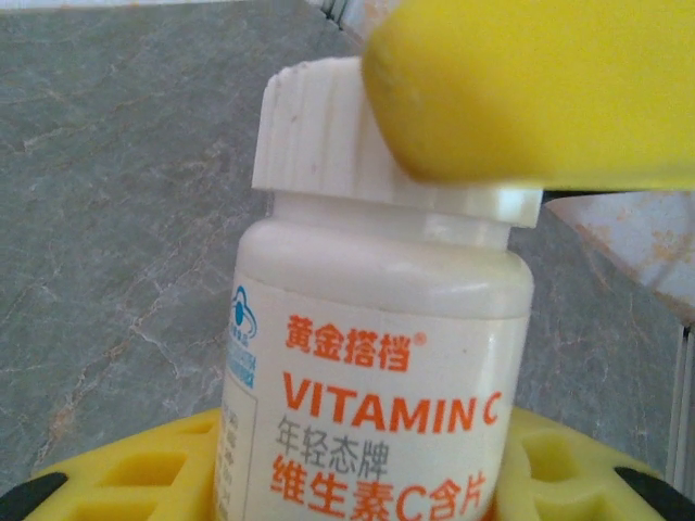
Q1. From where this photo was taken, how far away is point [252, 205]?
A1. It's roughly 36.5 cm from the lens.

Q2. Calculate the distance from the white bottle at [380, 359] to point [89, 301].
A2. Approximately 26.9 cm.

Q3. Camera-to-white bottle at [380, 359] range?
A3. The white bottle at [380, 359] sits about 5.1 cm away.

